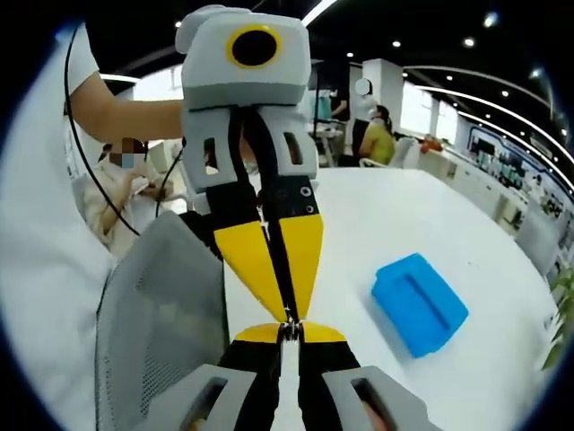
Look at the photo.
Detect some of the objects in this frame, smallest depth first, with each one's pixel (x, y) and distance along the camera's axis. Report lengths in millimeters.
- blue plastic box: [425, 312]; 250 mm
- gray mesh chair: [404, 145]; 1479 mm
- white cabinet: [433, 162]; 2222 mm

